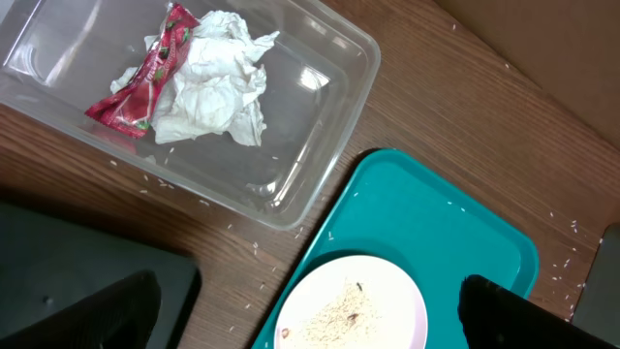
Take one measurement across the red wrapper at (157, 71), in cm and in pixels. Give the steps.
Real size ~ 12.9 cm
Opposite edges: (111, 127), (198, 22)
Apparent size = sqrt((198 - 111)**2 + (127 - 22)**2) = 136 px
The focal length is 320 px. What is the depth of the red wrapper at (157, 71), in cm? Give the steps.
Depth = focal length * real size / apparent size = 320 * 12.9 / 136 = 30.4 cm
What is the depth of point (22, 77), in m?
0.299
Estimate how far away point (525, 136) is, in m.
0.439
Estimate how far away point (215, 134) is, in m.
0.339
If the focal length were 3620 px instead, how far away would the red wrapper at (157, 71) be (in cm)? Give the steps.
Depth = focal length * real size / apparent size = 3620 * 12.9 / 136 = 343.4 cm
